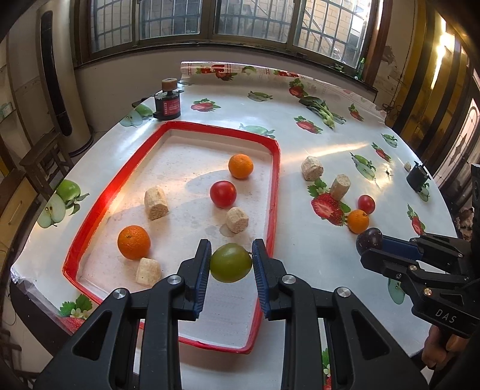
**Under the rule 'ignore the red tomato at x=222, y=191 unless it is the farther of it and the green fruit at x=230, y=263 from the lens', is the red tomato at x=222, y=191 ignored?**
no

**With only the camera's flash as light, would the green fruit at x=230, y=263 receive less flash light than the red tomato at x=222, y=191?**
no

